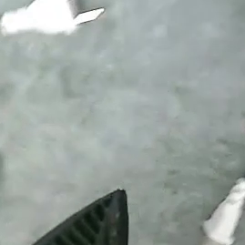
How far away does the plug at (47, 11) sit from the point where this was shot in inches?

About 9.3 in.

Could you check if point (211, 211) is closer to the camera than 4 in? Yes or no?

no

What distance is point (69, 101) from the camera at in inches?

The camera is 9.7 in from point (69, 101).

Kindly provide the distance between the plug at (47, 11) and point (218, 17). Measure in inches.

roughly 3.8 in

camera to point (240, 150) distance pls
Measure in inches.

9.7 in.

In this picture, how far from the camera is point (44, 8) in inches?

Point (44, 8) sits about 9.3 in away.

